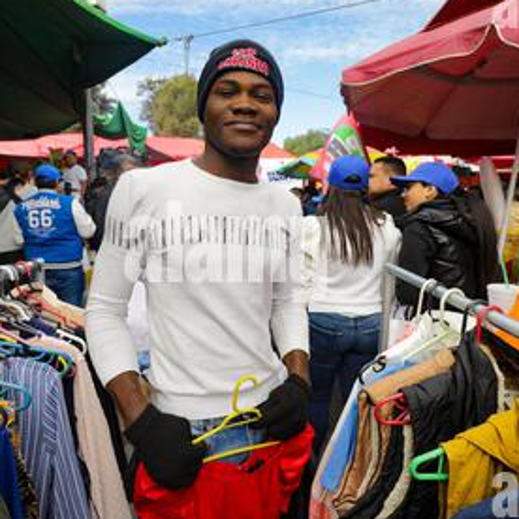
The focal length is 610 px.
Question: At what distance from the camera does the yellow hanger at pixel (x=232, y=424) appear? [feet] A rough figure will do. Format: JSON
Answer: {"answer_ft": 4}

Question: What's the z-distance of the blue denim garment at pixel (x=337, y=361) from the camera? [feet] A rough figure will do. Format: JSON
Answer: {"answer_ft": 7}

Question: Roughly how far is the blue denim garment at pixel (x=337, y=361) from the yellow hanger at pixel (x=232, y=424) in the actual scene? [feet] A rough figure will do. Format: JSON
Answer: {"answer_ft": 4}

